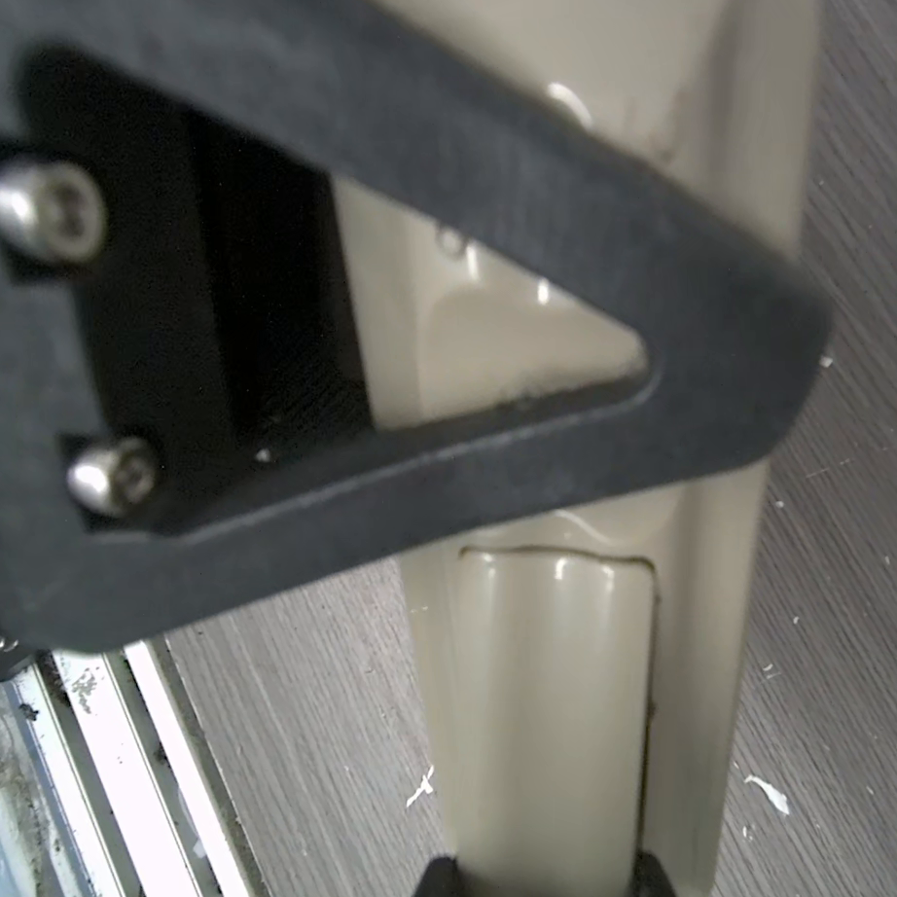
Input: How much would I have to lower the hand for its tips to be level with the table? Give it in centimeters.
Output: approx. 13.1 centimetres
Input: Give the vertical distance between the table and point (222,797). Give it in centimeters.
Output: approx. 0.0 centimetres
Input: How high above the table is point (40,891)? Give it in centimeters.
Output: approx. 0.0 centimetres
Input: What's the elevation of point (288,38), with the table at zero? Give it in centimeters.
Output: approx. 18.7 centimetres
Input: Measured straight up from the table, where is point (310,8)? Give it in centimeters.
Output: approx. 18.7 centimetres
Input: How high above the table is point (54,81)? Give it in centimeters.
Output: approx. 18.8 centimetres
